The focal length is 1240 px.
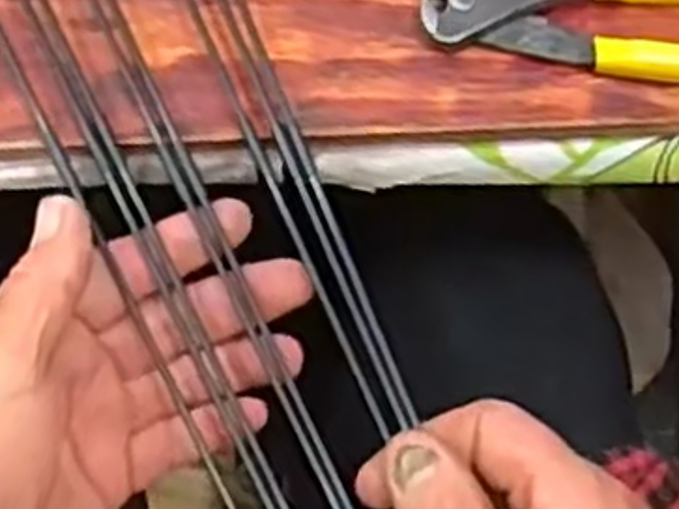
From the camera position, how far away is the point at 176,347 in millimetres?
409

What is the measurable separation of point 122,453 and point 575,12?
0.700 ft

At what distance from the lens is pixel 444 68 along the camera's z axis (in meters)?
0.425

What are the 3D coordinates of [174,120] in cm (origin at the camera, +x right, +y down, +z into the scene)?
(-5.5, -4.5, 41.7)

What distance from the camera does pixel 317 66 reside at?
425mm

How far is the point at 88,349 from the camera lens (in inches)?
15.71

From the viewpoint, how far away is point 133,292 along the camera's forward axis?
0.401 metres

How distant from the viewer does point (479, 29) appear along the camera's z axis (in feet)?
1.361

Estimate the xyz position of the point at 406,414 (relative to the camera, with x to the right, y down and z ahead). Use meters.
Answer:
(0.021, 0.048, 0.384)

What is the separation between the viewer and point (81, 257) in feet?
1.239

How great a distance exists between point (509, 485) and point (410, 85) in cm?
14.0

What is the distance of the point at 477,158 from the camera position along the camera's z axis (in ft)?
1.455

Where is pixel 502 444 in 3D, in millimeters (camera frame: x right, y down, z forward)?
(48, 56, 370)

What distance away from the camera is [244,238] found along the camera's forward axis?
1.345 ft
